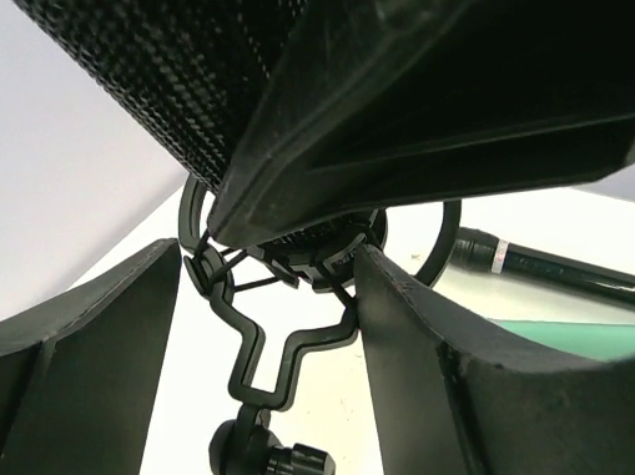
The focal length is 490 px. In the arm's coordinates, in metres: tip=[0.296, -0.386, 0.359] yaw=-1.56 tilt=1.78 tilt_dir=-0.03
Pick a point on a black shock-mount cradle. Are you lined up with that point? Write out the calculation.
Black shock-mount cradle: at (251, 460)
Going straight down, the gripper lands at: (264, 253)
Error right in the image ~ -0.011 m
Error up in the image ~ -0.043 m
Image right, in the arm's axes = (cos(yaw), sin(yaw)) = (cos(-1.56), sin(-1.56)) = (0.011, -1.000)
Image up, in the arm's axes = (-sin(yaw), cos(yaw)) = (1.000, 0.011)
Move = error right * image right + error up * image up = -0.011 * (0.011, -1.000) + (-0.043) * (1.000, 0.011) = (-0.043, 0.011) m
Goal = tip + move = (0.296, -0.386) + (-0.043, 0.011) = (0.253, -0.375) m
Distance to move = sqrt((-0.043)**2 + 0.011**2) = 0.044 m
Lined up (within 0.02 m)? 0.044 >= 0.02, so no
